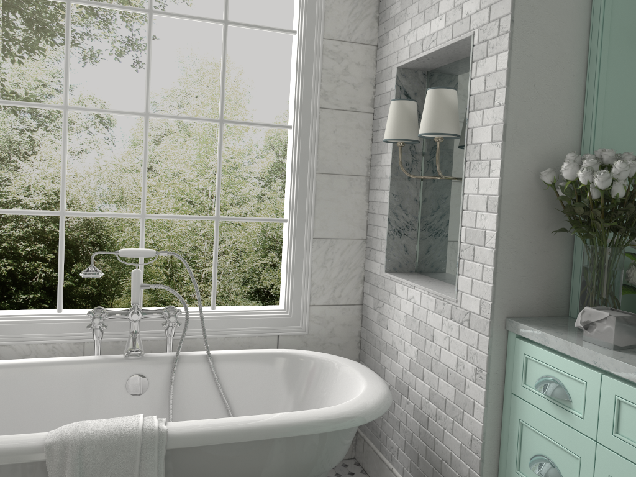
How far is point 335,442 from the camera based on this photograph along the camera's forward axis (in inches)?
84.3

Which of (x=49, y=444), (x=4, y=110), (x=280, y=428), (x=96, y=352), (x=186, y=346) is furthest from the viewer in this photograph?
(x=4, y=110)

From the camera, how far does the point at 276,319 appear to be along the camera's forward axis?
3.07 metres

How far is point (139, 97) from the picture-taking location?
7.57 meters

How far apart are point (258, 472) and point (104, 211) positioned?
20.4 ft

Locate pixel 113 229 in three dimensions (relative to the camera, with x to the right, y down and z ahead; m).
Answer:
(-2.81, 0.19, 7.58)

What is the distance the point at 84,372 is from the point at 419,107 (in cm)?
211

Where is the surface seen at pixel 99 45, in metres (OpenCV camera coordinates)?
(-2.93, -2.27, 7.38)

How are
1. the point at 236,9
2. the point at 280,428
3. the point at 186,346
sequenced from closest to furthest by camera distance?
the point at 280,428, the point at 186,346, the point at 236,9

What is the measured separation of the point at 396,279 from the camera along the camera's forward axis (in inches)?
111

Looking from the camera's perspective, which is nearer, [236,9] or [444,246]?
[444,246]

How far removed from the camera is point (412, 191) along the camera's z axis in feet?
9.74

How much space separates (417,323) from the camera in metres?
2.60

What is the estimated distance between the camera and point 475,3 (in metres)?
2.23

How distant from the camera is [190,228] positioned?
7897mm

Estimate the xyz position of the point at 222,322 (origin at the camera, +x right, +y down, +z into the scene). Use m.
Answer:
(-0.52, 0.58, 2.97)

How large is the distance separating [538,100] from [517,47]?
22 cm

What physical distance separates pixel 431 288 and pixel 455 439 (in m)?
0.64

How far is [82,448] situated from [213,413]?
3.29 feet

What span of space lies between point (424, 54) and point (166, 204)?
583 centimetres

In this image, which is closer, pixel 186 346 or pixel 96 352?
pixel 96 352

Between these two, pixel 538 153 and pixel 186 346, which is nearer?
pixel 538 153

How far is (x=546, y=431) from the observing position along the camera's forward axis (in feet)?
6.16
